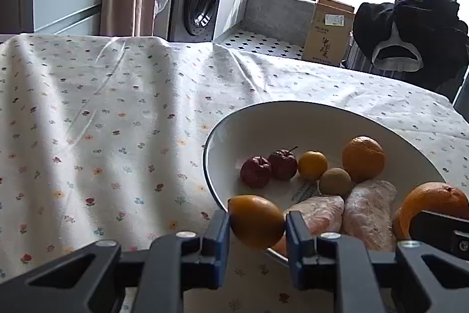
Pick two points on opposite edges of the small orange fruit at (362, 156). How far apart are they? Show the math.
True size ≈ 3.9 cm
Edge pixels: (350, 141), (377, 176)
Size in the image = √((377 − 350)² + (176 − 141)²) = 44 px
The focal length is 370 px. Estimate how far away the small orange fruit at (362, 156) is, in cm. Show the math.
Distance from the camera = focal length × true size ÷ size in the image = 370 × 3.9 ÷ 44 = 32.8 cm
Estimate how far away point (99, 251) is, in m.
0.085
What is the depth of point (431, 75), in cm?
116.1
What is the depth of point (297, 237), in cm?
11.2
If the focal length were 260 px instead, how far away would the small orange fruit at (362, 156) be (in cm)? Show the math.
Distance from the camera = focal length × true size ÷ size in the image = 260 × 3.9 ÷ 44 = 23.0 cm
